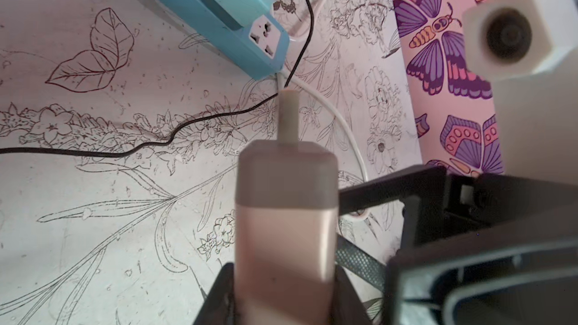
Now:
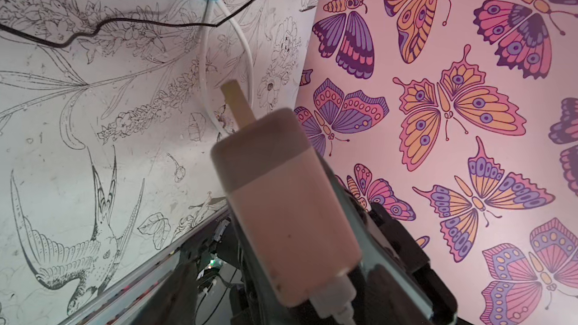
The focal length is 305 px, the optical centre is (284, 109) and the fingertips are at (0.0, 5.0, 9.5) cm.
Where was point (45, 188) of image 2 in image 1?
out of view
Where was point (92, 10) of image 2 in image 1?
[163, 122]
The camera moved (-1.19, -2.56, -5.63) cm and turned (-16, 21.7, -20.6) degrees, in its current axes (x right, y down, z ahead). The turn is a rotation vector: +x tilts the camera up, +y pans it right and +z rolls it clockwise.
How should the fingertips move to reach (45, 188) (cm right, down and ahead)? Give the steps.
Match in image 1: out of view, so can't triangulate
Depth: about 23.5 cm
Right of the camera: about -18.4 cm
Down from the camera: about 5.7 cm
From the fingertips = (right, down, depth) - fingertips = (-18.4, 5.7, 23.5) - (0.0, 5.0, 9.5) = (-18.4, 0.7, 14.0) cm
Between the fingers? no
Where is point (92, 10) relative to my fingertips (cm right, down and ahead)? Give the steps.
Match in image 1: (163, 122)
Lens distortion: small
With the camera's turn undone = (163, 122) rotated by (16, -21.7, 20.6) degrees = (8, -58)
Parallax in x = 8 - 92 = -84 px
Pixels from centre = 8 - 284 = -276 px
Depth = (focal length * move right - pixels from centre * move ahead) / parallax = (305 * (-1.19) - (-276) * (-5.63)) / (-84) = (-362.95 - 1553.88) / (-84) = -1916.83 / (-84) = 22.8 cm
Right of the camera: about -14.4 cm
Down from the camera: about -6.9 cm
From the fingertips = (right, down, depth) - fingertips = (-14.4, -6.9, 22.8) - (0.0, 5.0, 9.5) = (-14.4, -11.9, 13.3) cm
Between the fingers? no
